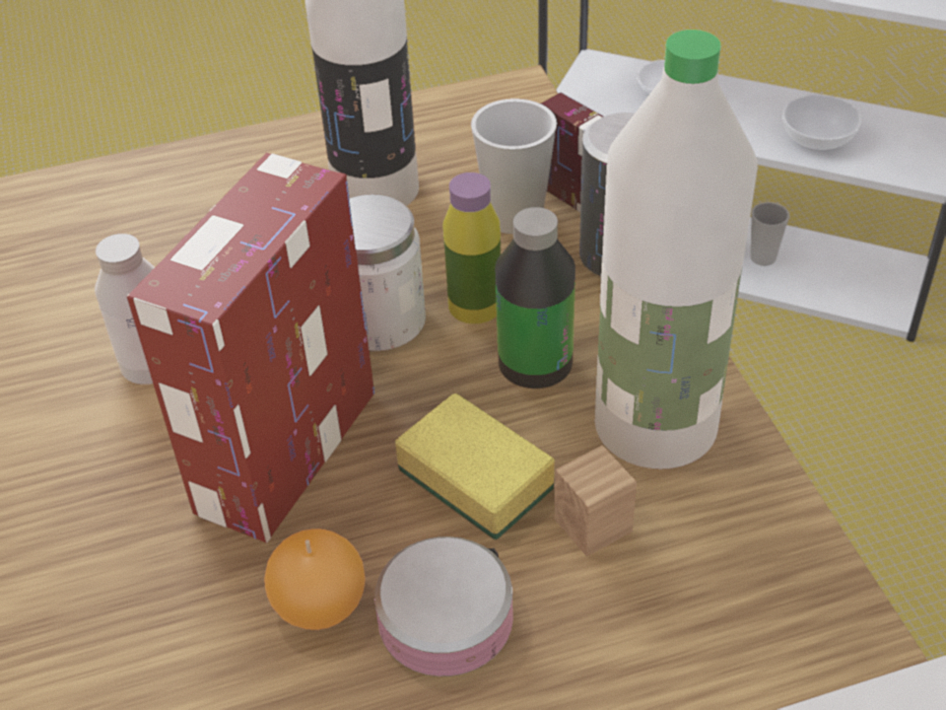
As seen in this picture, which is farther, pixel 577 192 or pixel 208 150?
pixel 208 150

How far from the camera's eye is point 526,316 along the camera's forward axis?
908 millimetres

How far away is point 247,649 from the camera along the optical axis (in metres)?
0.81

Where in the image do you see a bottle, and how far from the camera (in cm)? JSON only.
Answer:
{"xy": [535, 303], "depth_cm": 89.9}

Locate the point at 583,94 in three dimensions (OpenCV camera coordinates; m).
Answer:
(0.194, -0.457, 2.272)

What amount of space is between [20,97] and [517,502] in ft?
7.79

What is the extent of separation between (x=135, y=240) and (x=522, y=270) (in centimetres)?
27.6

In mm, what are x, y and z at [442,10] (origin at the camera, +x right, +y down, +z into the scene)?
(-72, -819, 3085)

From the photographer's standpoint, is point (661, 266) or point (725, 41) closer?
point (661, 266)

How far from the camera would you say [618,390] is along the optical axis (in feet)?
2.84

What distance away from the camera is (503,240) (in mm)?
1081

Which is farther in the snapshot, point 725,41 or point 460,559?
point 725,41

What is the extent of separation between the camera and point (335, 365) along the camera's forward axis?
885 mm

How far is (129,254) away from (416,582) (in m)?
0.31

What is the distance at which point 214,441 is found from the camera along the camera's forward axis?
0.81m

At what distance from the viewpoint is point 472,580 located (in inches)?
31.51

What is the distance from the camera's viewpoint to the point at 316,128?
3.941 feet

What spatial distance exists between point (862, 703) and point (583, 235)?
67.3cm
